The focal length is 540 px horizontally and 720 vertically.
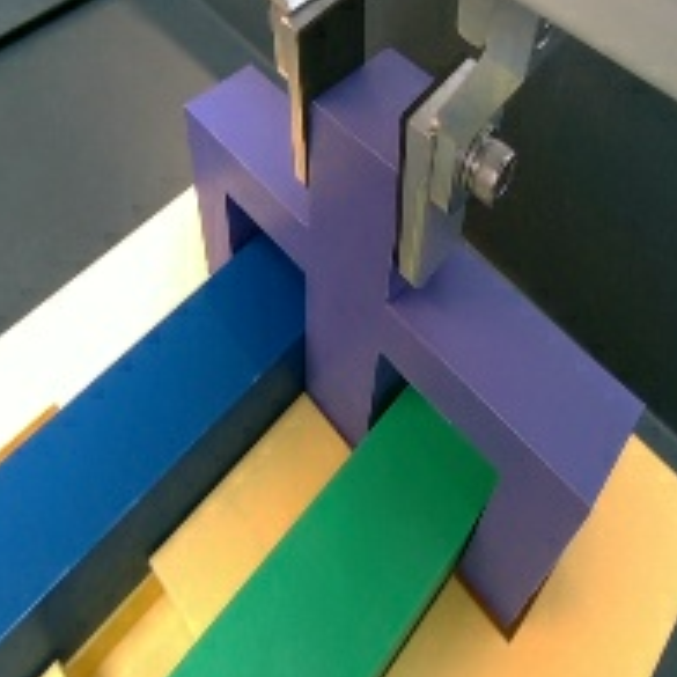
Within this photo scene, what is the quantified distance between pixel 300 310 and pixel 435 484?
0.07 meters

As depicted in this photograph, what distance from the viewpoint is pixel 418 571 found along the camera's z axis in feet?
0.51

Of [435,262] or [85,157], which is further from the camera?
[85,157]

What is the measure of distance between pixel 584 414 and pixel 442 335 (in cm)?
4.0

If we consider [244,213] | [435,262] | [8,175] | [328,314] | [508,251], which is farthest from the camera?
[8,175]

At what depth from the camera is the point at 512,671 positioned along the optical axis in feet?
0.55

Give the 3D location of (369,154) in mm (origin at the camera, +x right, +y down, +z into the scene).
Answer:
(8, -34, 131)

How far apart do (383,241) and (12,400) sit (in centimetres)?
15.4

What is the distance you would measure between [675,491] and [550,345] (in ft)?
0.28

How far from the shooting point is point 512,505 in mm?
150

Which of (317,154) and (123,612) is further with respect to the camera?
(123,612)

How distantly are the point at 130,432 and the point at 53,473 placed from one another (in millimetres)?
23

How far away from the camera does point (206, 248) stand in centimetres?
22.7

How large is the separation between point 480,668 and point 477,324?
0.267 feet

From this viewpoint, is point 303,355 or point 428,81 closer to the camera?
point 428,81

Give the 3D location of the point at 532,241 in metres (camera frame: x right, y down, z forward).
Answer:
(0.104, -0.039, 0.286)

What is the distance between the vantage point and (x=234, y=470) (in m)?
0.19

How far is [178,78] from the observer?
1.217ft

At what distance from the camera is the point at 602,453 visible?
13.5cm

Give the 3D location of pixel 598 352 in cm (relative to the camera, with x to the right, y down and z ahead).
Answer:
(13.5, 0.5, 27.8)

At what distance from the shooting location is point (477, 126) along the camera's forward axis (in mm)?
110

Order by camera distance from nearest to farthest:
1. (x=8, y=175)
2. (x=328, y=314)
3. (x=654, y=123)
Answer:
(x=328, y=314) < (x=654, y=123) < (x=8, y=175)

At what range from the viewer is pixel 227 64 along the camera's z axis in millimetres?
378
